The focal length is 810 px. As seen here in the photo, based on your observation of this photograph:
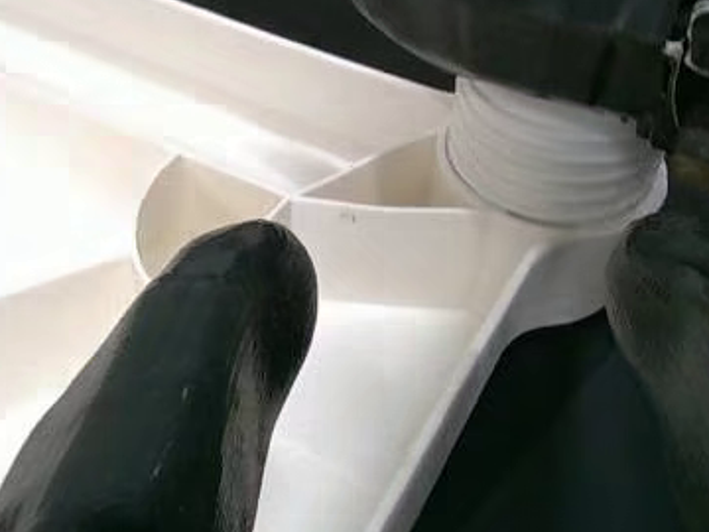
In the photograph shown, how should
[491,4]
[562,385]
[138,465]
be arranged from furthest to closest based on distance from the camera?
1. [562,385]
2. [491,4]
3. [138,465]

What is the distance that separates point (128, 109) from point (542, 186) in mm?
121

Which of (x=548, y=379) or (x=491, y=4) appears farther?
(x=548, y=379)

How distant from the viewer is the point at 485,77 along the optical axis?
13.5 centimetres

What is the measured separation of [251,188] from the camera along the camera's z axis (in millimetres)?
196

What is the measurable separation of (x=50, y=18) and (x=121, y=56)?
27 millimetres

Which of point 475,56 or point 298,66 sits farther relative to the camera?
point 298,66

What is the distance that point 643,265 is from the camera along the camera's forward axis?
0.297ft

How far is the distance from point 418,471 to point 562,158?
66mm

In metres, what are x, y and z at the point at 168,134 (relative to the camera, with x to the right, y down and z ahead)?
(-0.050, -0.035, 0.215)

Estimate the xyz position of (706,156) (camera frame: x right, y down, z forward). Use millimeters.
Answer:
(53, -17, 118)

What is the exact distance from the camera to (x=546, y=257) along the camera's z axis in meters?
0.167

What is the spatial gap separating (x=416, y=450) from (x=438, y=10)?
0.074 meters

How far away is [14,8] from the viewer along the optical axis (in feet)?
0.791

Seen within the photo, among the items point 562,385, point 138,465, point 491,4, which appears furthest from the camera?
point 562,385

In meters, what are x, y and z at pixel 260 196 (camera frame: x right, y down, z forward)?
(-0.022, -0.017, 0.194)

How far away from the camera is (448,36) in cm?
13.4

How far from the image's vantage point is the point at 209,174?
0.201 m

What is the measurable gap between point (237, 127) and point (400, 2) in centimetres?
9.0

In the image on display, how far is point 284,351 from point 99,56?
0.176 m

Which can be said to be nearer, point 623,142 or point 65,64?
point 623,142

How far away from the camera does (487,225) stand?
0.169m

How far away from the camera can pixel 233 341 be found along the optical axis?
0.237 ft
